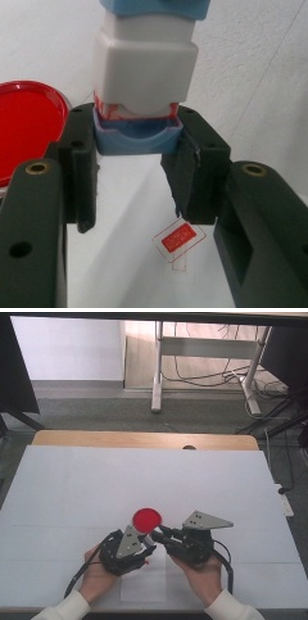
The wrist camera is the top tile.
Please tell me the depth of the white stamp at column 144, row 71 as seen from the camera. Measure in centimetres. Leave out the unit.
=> 7.8
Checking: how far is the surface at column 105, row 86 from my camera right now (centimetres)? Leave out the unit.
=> 7.9
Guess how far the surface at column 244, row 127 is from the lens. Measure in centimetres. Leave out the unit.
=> 16.9
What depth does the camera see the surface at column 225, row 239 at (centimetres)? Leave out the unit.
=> 8.0
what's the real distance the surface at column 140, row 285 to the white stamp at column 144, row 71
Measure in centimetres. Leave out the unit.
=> 9.0
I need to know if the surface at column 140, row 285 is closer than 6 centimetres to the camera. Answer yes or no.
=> no
